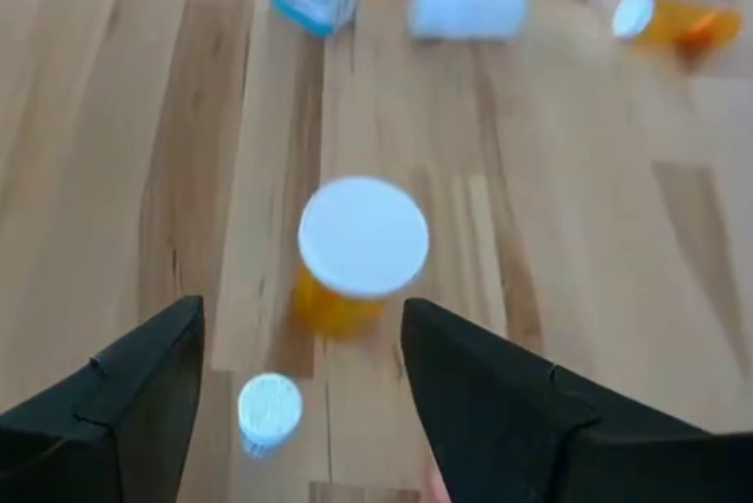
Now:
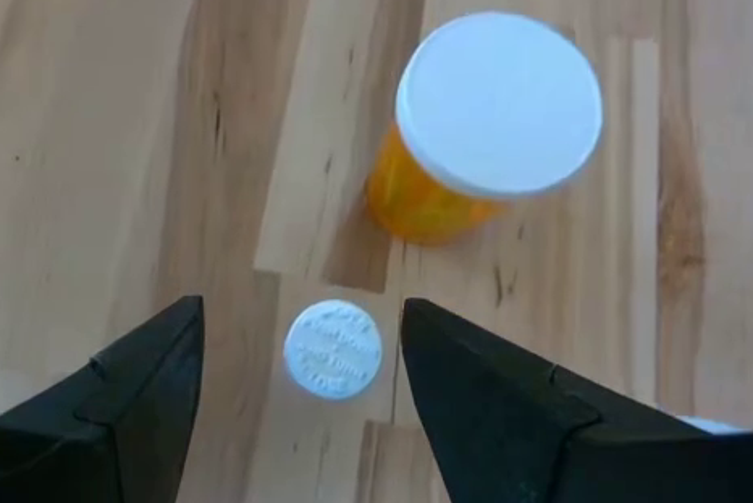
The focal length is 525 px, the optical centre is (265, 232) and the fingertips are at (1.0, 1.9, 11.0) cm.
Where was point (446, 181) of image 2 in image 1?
[342, 291]
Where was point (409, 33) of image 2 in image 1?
[311, 180]
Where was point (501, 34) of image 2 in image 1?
[361, 191]
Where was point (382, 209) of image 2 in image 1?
[305, 315]
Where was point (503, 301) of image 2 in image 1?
[401, 376]
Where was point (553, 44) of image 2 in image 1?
[393, 195]
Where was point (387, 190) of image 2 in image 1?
[307, 300]
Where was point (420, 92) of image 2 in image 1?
[315, 235]
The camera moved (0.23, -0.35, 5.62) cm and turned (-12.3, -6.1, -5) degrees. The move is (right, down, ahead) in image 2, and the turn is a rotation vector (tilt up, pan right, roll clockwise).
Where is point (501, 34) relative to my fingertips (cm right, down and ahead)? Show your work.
Same point in image 1: (361, 191)
Lens distortion: small
Without the rotation = (361, 191) rotated by (12.3, 6.1, 5) degrees = (434, 83)
Parallax in x = 434 − 501 = -67 px
Pixels from centre = 434 − 265 = 169 px
Depth = (focal length × move right − pixels from centre × move ahead) ÷ parallax = (525 × 0.23 − 169 × 5.62) ÷ (-67) = (120.75 − 949.78) ÷ (-67) = -829.03 ÷ (-67) = 12.4 cm
Right of the camera = (x − centre x) × depth ÷ focal length = (501 − 265) × 12.4 ÷ 525 = 5.6 cm
Down from the camera = (y − centre y) × depth ÷ focal length = (34 − 232) × 12.4 ÷ 525 = -4.7 cm
Offset = (right, down, depth) − fingertips = (5.6, -4.7, 12.4) − (1.0, 1.9, 11.0) = (4.6, -6.6, 1.4) cm
Would the fingertips close on that exact spot? no
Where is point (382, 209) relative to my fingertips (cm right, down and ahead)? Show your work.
Same point in image 1: (305, 315)
Lens distortion: small
Without the rotation = (305, 315) rotated by (12.3, 6.1, 5) degrees = (359, 208)
Parallax in x = 359 − 382 = -23 px
Pixels from centre = 359 − 265 = 94 px
Depth = (focal length × move right − pixels from centre × move ahead) ÷ parallax = (525 × 0.23 − 94 × 5.62) ÷ (-23) = (120.75 − 528.28) ÷ (-23) = -407.53 ÷ (-23) = 17.7 cm
Right of the camera = (x − centre x) × depth ÷ focal length = (382 − 265) × 17.7 ÷ 525 = 3.9 cm
Down from the camera = (y − centre y) × depth ÷ focal length = (209 − 232) × 17.7 ÷ 525 = -0.8 cm
Offset = (right, down, depth) − fingertips = (3.9, -0.8, 17.7) − (1.0, 1.9, 11.0) = (2.9, -2.7, 6.7) cm
Would the fingertips close on that exact spot? no
